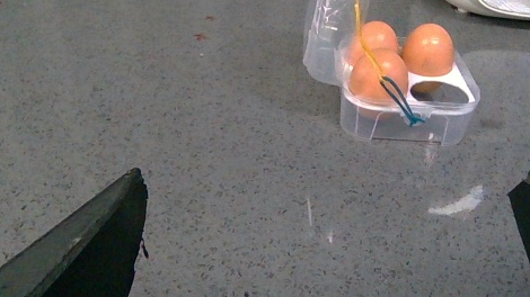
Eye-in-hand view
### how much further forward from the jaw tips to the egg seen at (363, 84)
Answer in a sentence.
The remaining forward travel before the fingers are even with the egg seen at (363, 84) is 19.8 centimeters.

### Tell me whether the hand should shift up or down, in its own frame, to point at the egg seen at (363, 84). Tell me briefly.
Shift down.

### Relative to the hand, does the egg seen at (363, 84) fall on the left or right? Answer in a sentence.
To bring the tool in line with the egg seen at (363, 84), nudge it right.

